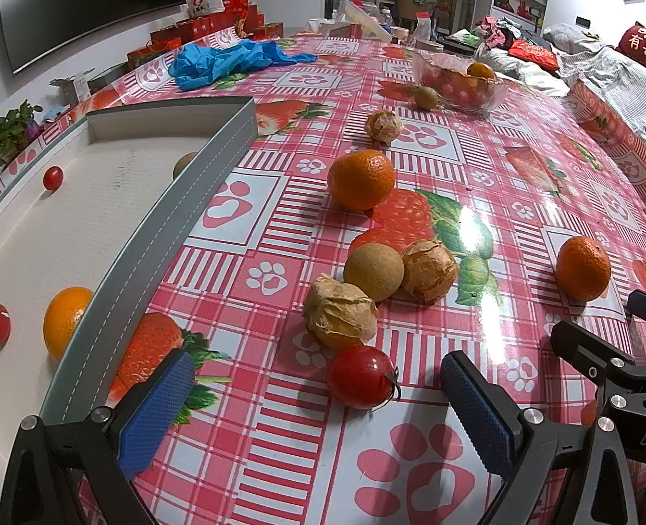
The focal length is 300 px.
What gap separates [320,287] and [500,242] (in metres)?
0.12

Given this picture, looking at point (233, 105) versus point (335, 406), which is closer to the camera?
point (335, 406)

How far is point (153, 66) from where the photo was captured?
1.043 feet

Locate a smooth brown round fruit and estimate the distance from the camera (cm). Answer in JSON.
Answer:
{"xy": [373, 271], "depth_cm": 11.7}

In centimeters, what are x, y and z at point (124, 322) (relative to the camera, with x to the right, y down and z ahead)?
(-8.7, 2.6, 10.7)

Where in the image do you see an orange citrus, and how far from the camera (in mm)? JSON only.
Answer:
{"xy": [67, 321], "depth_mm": 83}

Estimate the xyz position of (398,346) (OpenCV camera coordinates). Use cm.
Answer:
(3.2, 3.5, 11.9)

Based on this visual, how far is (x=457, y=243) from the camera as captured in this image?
0.15 m

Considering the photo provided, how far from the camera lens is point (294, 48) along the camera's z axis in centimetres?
45.2

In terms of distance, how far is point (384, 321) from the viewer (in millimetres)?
126

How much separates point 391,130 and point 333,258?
0.12 meters

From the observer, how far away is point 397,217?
0.17 meters

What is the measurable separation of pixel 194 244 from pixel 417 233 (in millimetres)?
123

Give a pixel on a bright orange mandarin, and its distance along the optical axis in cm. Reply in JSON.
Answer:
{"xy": [360, 180], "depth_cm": 14.5}

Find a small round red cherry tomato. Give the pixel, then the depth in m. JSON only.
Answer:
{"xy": [361, 383], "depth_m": 0.092}

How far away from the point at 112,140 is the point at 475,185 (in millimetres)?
335

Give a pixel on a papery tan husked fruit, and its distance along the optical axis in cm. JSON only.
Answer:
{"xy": [340, 319], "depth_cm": 10.1}

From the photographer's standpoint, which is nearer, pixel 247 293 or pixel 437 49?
pixel 247 293

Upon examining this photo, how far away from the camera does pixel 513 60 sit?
4.544 ft

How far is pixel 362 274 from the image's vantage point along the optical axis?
0.12 metres

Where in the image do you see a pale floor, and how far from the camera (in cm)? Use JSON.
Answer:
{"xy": [110, 187], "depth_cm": 17.9}

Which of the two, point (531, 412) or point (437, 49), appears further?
point (437, 49)

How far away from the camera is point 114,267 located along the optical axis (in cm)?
9.7
